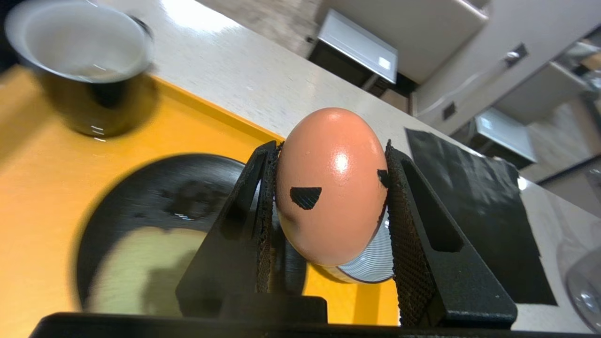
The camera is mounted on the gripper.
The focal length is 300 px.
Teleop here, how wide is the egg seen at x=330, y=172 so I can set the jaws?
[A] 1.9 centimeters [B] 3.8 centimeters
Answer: [B] 3.8 centimeters
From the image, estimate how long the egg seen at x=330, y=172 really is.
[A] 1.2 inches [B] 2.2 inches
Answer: [B] 2.2 inches
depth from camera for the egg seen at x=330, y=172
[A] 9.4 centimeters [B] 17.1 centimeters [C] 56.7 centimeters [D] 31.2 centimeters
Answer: [A] 9.4 centimeters
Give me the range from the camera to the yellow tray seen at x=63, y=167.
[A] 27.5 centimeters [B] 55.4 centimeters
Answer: [A] 27.5 centimeters
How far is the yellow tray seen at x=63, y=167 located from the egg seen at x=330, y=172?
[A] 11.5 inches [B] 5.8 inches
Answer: [A] 11.5 inches
